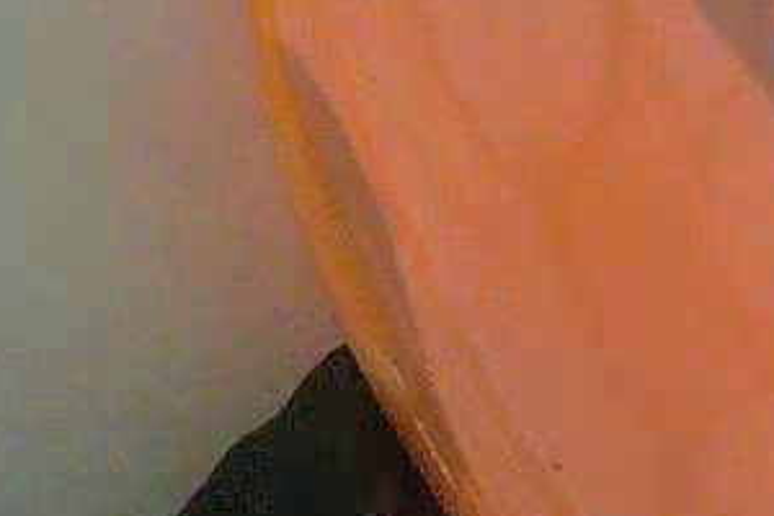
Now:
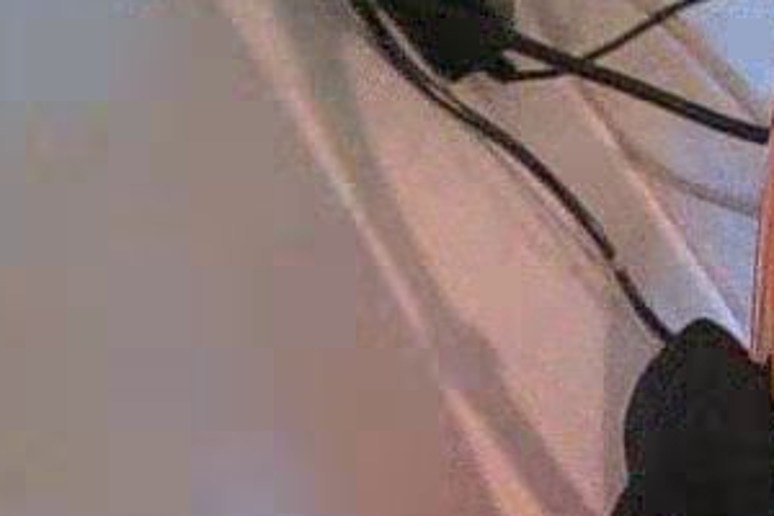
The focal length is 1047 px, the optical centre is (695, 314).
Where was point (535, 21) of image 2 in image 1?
out of view
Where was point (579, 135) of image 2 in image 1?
out of view
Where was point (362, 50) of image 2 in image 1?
out of view
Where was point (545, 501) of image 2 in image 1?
out of view
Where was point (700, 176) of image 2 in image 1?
out of view
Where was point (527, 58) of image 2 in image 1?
out of view
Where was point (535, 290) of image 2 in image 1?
out of view
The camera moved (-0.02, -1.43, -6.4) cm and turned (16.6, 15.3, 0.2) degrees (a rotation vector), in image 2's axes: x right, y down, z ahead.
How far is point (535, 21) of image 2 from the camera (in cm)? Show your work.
Same point in image 1: out of view, so can't triangulate
Depth by eye: about 44.3 cm
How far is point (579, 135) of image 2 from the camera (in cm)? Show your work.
Same point in image 1: out of view, so can't triangulate
Depth by eye: about 47.6 cm
